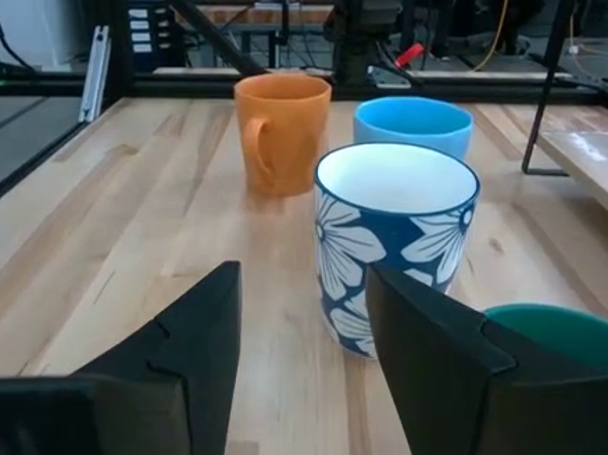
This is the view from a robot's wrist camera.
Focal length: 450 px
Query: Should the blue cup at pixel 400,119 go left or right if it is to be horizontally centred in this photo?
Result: left
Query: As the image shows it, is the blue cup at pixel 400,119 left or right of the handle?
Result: right
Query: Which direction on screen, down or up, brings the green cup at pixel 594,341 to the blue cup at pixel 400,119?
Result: up
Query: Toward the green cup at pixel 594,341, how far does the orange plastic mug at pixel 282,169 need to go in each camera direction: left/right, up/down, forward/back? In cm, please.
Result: right: 10.0 centimeters, then down: 7.8 centimeters, then back: 26.3 centimeters
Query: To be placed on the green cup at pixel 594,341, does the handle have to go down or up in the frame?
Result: down
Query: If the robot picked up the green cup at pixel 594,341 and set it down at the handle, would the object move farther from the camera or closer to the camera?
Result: farther
